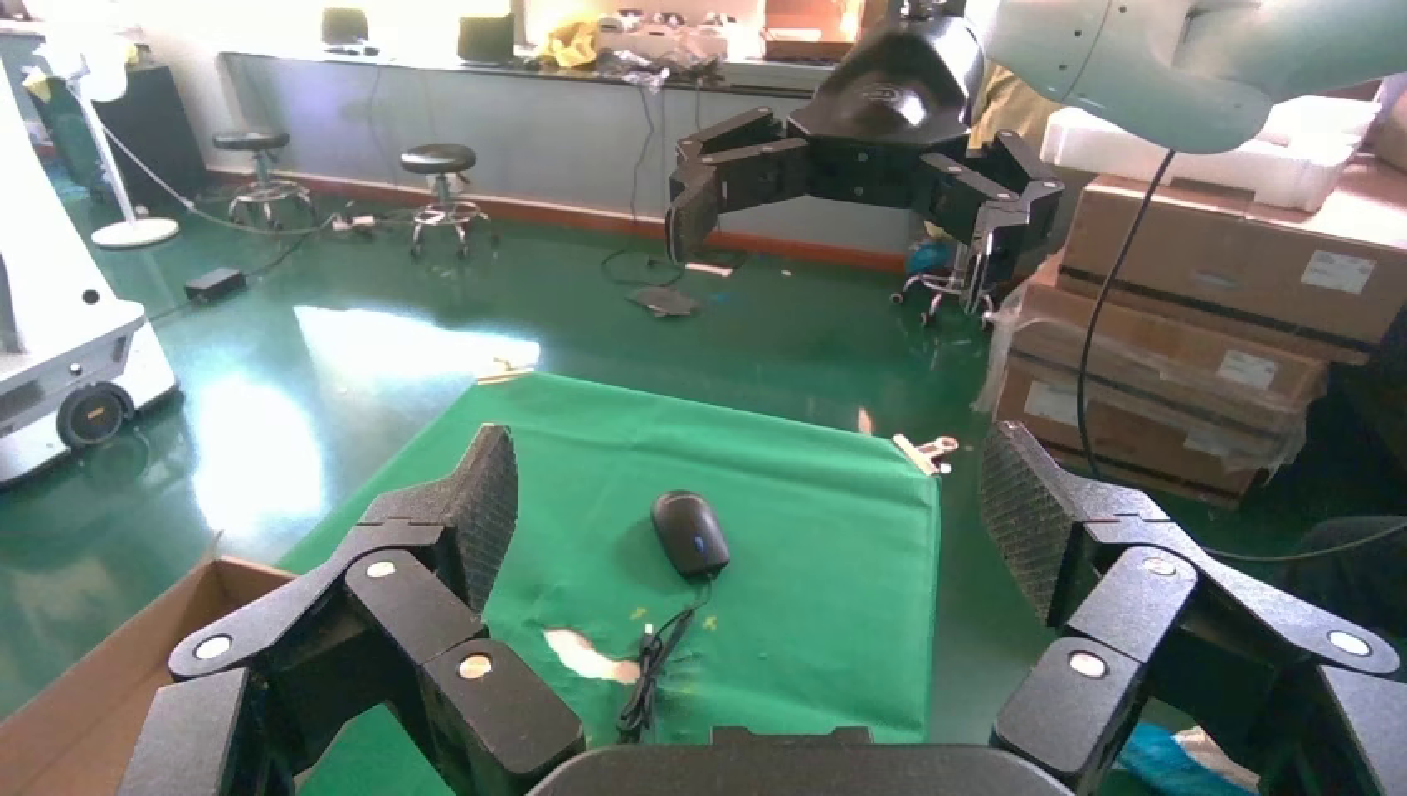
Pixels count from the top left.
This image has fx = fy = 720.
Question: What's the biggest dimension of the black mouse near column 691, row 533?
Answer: 92 mm

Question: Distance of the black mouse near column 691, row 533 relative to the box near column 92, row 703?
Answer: 467 mm

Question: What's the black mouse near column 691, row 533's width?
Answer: 57 mm

